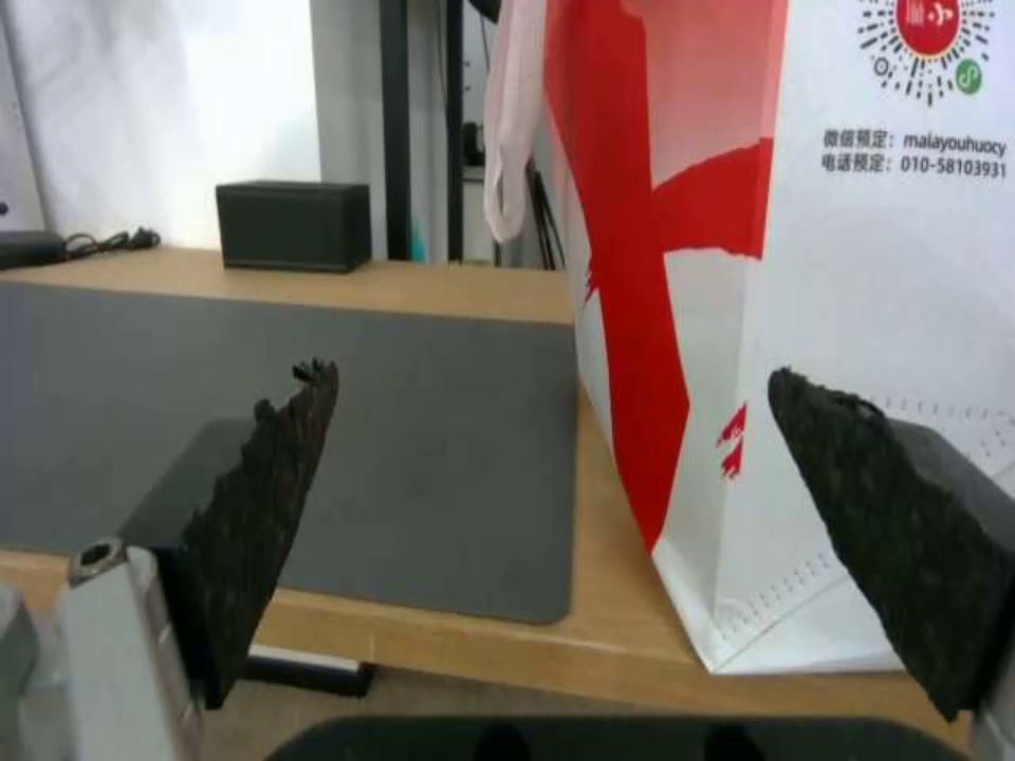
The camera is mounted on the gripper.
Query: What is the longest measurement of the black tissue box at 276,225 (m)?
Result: About 0.228 m
